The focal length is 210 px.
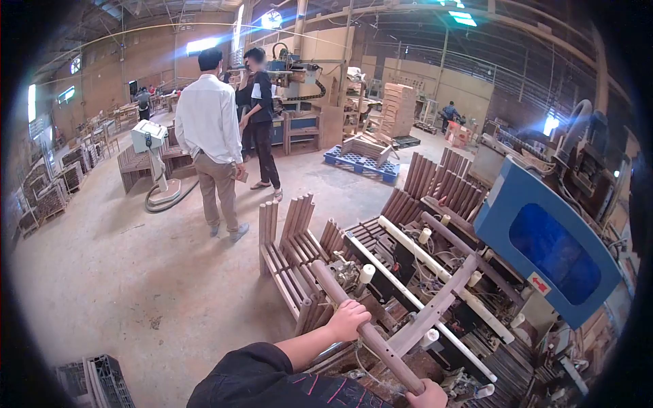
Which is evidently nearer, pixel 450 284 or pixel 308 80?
pixel 450 284

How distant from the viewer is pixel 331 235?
51.98 inches

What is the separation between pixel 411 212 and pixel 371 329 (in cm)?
118.7

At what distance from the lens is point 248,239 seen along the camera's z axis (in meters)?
1.847

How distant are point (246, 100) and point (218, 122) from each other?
1.160 m

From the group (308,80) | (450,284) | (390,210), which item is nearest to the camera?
(450,284)

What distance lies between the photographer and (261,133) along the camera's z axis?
1990 millimetres

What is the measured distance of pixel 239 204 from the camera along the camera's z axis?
225.3 cm

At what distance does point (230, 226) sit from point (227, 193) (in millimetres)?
315

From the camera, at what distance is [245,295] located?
138.5cm

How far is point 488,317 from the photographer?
53.1 cm

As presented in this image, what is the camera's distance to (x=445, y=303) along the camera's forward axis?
21.77 inches

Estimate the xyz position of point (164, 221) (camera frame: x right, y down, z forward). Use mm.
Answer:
(-1900, 199, 1904)

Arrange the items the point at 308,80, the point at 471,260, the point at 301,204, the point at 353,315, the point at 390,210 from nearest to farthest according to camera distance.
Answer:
the point at 353,315 → the point at 471,260 → the point at 301,204 → the point at 390,210 → the point at 308,80

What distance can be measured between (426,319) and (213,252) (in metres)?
1.732

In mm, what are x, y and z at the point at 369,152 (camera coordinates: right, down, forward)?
(674, -840, 3223)

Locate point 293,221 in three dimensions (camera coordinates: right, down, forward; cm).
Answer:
(-22.7, 11.0, 139.8)

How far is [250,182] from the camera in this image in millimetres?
2539

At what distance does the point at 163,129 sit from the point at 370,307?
8.853ft

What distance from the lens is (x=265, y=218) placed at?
4.060 feet

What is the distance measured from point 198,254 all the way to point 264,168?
3.968ft

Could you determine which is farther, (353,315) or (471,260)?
(471,260)

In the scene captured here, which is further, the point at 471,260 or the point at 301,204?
the point at 301,204
